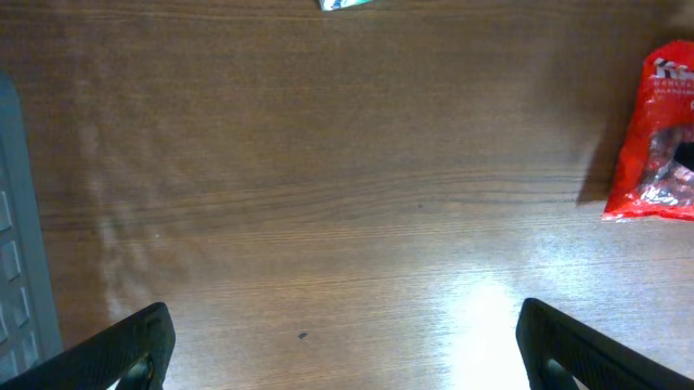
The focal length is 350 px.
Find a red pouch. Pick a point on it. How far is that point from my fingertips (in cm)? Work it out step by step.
Where the fingertips would meet: pixel (344, 320), depth ≈ 9.5 cm
Red pouch: pixel (654, 177), depth ≈ 31.1 cm
Ahead = object depth - fingertip depth = 31.1 - 9.5 = 21.6 cm
Right of the fingertips ≈ 27.5 cm
Down from the fingertips ≈ -5.0 cm
Total distance = sqrt(ahead^2 + right^2 + down^2) = sqrt(21.6^2 + 27.5^2 + (-5.0)^2) = 35.3 cm
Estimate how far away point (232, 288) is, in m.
0.33
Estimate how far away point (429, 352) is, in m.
0.37
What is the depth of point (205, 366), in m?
0.34
